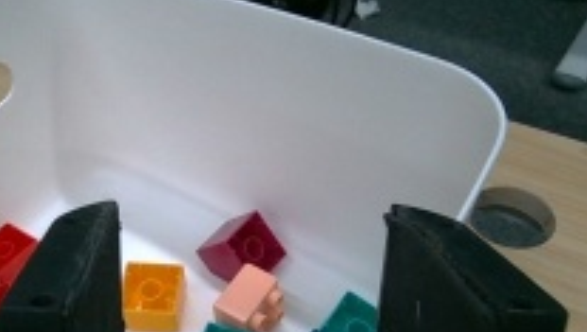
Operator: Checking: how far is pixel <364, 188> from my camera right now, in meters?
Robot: 0.308 m.
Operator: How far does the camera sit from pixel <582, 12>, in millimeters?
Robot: 1771 mm.
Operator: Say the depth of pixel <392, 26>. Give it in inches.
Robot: 68.7 in.
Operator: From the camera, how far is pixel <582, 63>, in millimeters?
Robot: 1533 mm.
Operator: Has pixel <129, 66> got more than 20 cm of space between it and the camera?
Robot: Yes.
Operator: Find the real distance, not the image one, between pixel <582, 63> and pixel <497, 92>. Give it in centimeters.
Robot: 18.7 cm.
